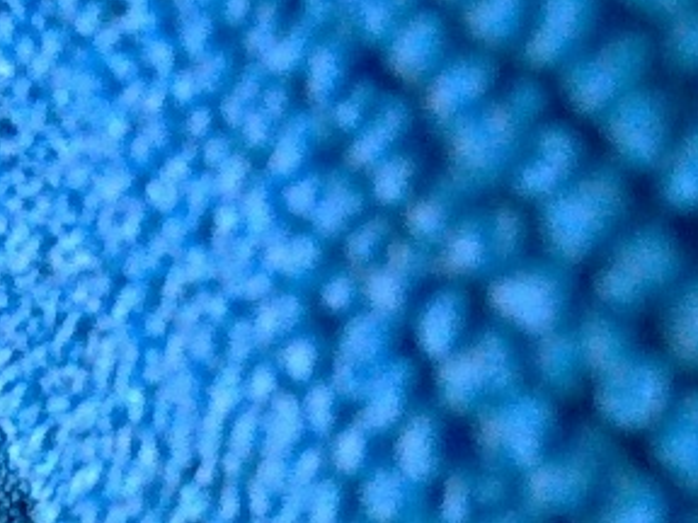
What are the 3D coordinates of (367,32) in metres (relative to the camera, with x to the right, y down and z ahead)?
(0.001, -0.011, 0.048)

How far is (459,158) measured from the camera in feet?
0.15

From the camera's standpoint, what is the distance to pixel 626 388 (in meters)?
0.04

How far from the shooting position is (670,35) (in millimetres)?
41

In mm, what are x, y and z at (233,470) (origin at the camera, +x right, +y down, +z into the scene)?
(-6, 12, 55)

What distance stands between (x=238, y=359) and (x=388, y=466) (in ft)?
0.04

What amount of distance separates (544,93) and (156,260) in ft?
0.08

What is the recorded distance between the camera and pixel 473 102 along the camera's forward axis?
4.5 centimetres

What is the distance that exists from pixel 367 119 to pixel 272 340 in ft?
0.04

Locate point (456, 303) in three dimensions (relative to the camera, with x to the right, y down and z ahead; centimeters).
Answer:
(0.5, 0.2, 4.6)

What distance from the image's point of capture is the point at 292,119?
0.166ft

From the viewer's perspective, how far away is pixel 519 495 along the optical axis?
44 millimetres

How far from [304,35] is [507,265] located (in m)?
0.02

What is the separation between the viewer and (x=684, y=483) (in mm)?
41

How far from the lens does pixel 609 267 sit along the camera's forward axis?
0.137 ft

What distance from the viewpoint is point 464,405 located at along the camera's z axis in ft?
0.15
